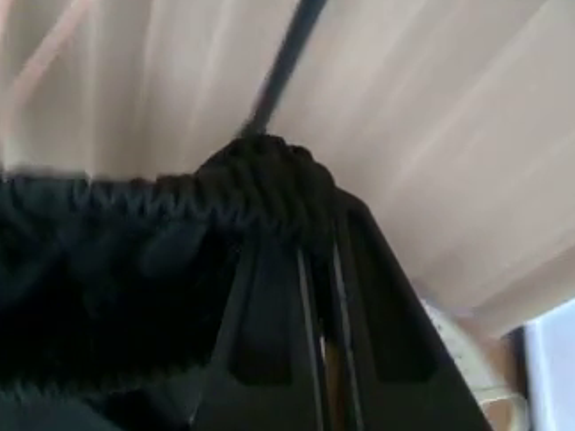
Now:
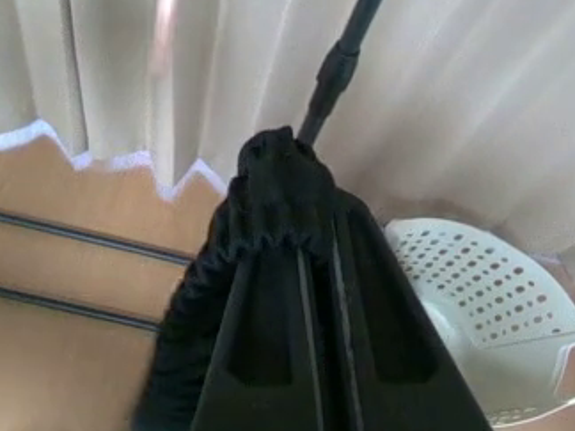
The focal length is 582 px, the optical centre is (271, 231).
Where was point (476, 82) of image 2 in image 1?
[391, 148]
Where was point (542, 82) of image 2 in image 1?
[452, 150]
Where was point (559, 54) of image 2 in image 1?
[466, 126]
